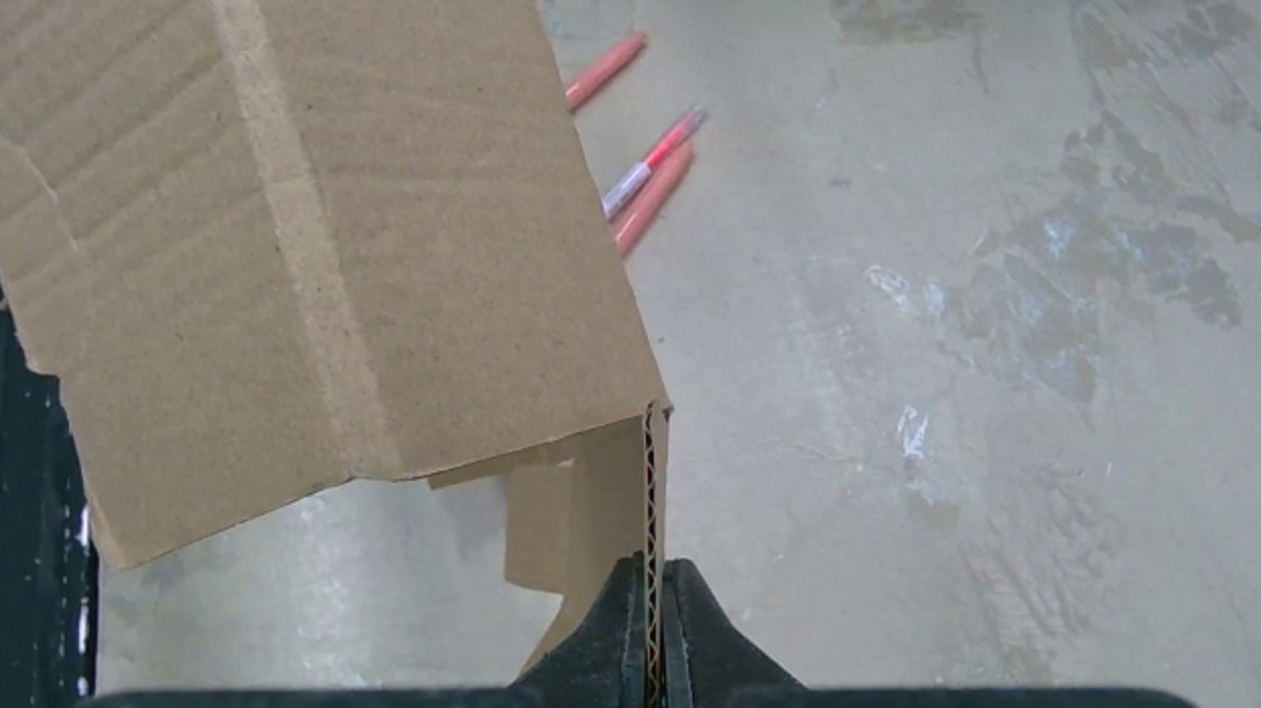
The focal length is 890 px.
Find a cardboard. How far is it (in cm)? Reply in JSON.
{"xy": [321, 301], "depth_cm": 9.6}
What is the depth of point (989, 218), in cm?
43.5
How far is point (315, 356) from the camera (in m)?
0.10
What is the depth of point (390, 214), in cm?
10.4
